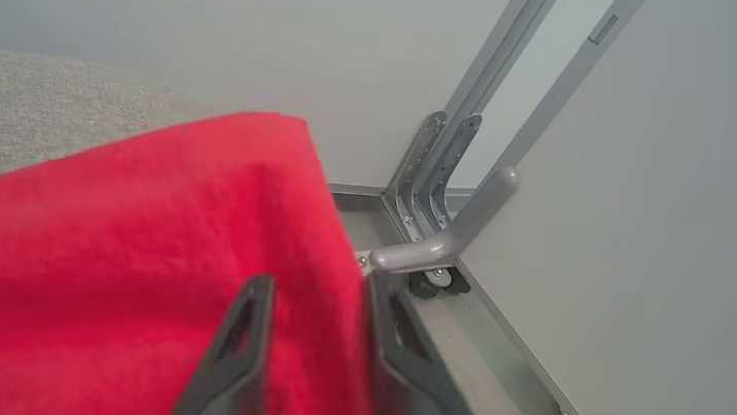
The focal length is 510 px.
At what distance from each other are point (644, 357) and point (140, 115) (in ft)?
1.71

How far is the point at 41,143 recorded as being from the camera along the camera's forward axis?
24.0 cm

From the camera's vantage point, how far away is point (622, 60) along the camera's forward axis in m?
0.58

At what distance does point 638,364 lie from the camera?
53.9cm

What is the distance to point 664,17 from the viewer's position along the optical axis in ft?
1.79

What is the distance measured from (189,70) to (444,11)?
0.33 metres

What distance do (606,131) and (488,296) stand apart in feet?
0.84

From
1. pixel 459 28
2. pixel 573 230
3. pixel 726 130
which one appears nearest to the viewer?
pixel 726 130

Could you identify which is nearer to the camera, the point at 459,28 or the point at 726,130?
the point at 726,130

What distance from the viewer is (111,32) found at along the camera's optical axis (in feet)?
1.76

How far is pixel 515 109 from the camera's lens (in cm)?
76.7

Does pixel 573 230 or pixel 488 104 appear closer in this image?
pixel 573 230

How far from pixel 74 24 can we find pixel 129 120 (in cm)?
31.6

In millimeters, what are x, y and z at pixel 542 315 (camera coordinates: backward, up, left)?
(-639, -133, -210)

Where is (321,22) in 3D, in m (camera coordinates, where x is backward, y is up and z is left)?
(-0.629, 0.222, 0.058)

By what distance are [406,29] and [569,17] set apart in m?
0.21

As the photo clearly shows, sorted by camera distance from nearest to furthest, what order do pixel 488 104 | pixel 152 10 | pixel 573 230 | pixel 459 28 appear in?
pixel 152 10 → pixel 573 230 → pixel 459 28 → pixel 488 104

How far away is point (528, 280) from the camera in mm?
661

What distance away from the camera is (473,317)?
78.0 centimetres

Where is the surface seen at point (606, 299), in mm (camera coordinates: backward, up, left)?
(-572, -100, -255)

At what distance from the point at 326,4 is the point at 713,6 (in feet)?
1.27

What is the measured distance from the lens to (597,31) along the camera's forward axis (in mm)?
608
